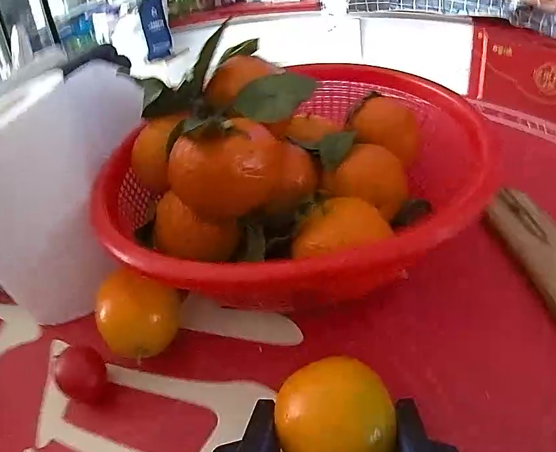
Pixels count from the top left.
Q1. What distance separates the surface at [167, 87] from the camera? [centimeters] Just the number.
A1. 16.9

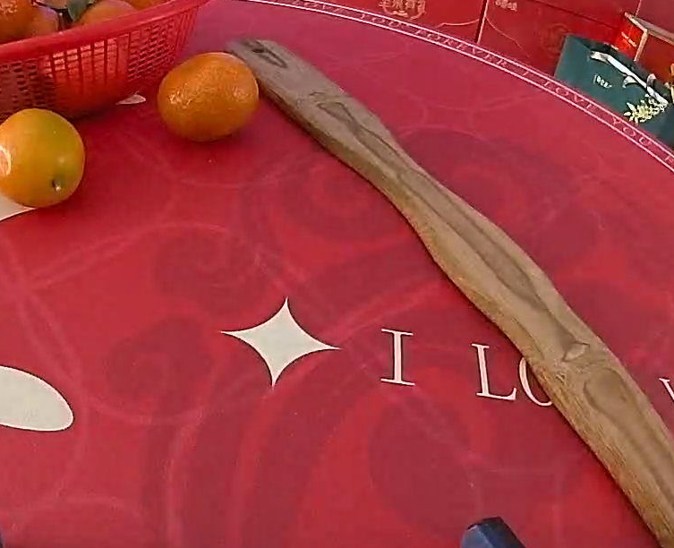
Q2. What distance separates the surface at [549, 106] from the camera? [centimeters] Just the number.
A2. 29.7

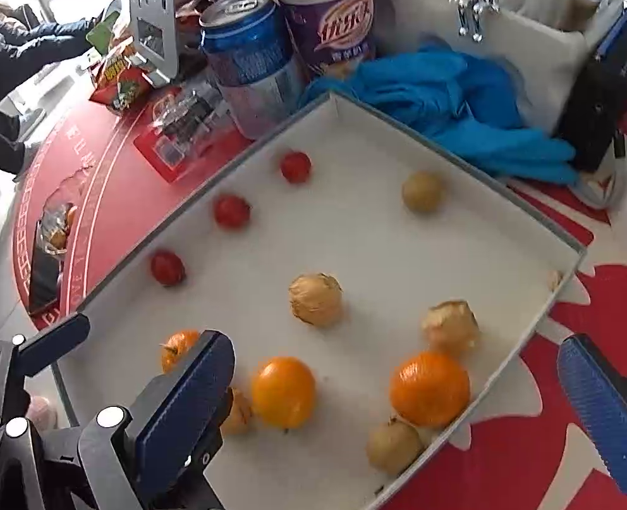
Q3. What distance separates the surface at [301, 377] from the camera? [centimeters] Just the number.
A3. 18.1

